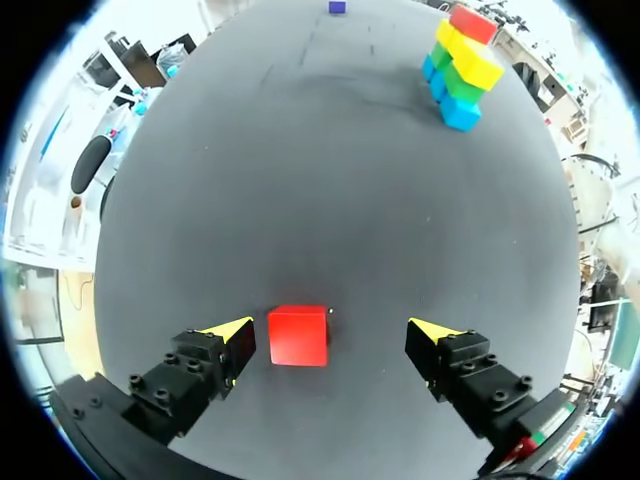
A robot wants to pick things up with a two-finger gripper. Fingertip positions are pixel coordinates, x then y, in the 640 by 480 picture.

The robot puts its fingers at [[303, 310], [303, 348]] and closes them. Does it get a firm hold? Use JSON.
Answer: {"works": false, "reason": "too_narrow"}

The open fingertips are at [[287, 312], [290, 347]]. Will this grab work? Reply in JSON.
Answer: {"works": false, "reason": "too_narrow"}

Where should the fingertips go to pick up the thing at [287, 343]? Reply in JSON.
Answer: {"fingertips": [[261, 327], [344, 330]]}

